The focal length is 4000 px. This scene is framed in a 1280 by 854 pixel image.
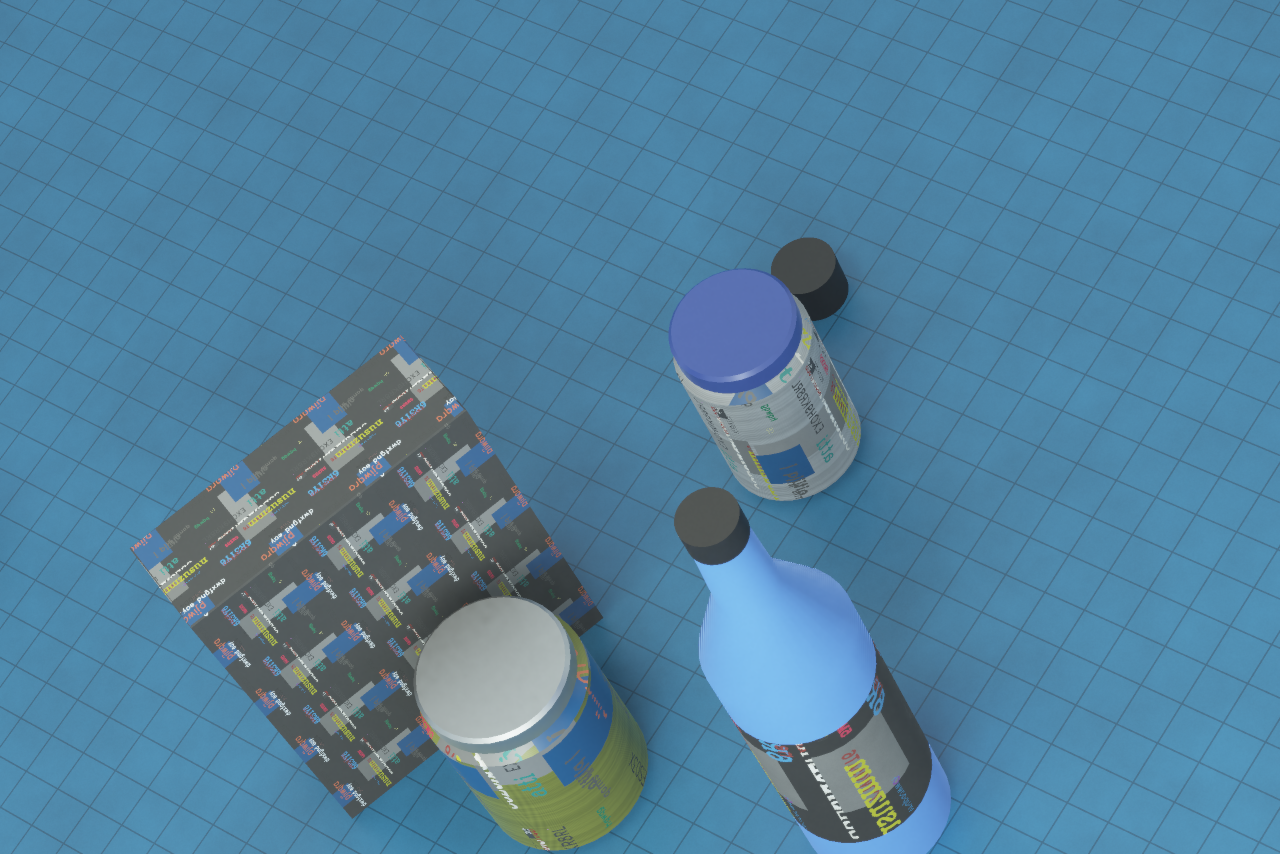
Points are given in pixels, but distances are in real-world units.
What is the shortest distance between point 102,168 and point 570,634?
1.794 feet

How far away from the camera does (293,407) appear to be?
2.235 m

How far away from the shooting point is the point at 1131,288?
6.917 feet

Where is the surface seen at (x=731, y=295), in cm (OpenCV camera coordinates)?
(4.6, -6.7, 202.8)

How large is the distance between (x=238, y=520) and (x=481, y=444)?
0.123 m

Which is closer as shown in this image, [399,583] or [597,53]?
[399,583]

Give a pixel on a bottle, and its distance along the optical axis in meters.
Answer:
[810,692], 1.823 meters

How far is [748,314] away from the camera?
79.47 inches

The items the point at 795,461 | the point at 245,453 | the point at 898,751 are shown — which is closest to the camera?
the point at 898,751

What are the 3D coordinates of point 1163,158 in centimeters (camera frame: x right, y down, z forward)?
(28.0, -14.4, 214.4)

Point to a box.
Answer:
[355,566]

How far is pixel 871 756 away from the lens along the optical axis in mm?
1888

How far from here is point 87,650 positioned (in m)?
2.193

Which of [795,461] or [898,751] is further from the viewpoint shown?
[795,461]

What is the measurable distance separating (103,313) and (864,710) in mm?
642

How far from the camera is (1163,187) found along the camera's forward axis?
7.003ft

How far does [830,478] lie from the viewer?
6.861ft

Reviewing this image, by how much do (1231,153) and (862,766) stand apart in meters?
0.444

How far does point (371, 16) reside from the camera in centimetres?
236.4
